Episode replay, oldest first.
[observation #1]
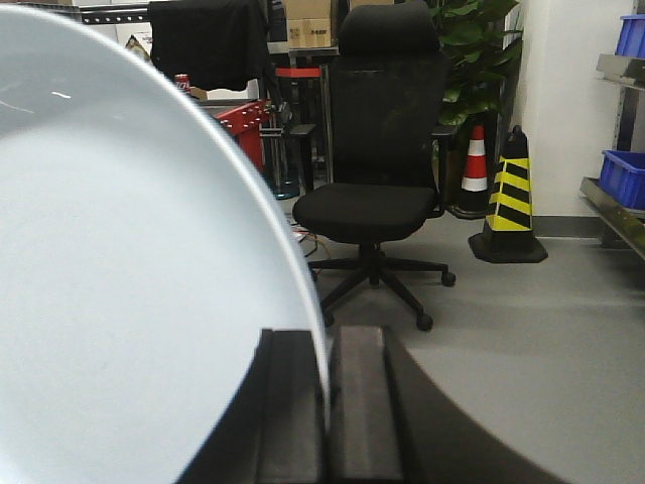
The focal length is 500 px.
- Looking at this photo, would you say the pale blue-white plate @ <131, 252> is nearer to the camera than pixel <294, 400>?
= No
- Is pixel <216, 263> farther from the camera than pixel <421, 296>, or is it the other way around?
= pixel <421, 296>
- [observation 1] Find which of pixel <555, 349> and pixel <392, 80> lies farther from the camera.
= pixel <392, 80>
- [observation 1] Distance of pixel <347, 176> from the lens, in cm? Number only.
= 221.6
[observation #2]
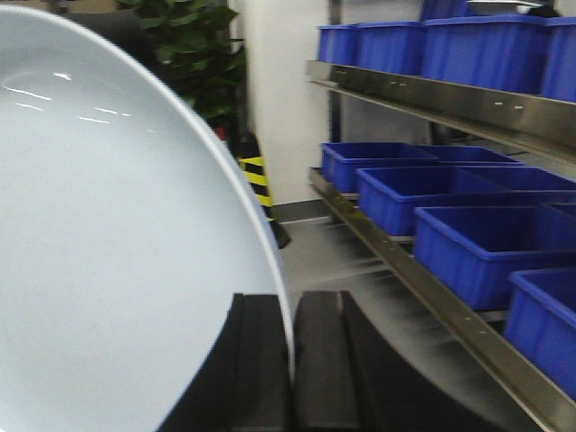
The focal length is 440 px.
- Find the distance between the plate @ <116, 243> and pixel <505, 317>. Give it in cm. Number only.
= 124.3
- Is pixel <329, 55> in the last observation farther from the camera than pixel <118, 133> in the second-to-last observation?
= Yes
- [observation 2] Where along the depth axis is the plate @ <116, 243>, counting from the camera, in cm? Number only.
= 14.7
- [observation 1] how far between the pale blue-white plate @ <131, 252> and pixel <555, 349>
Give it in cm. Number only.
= 189.5
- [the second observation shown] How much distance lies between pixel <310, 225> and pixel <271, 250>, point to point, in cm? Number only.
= 257.2
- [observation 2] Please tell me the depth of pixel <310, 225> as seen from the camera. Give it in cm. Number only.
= 267.9
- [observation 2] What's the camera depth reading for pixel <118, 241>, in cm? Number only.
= 14.7
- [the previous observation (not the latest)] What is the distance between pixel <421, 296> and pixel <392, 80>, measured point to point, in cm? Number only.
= 92.8
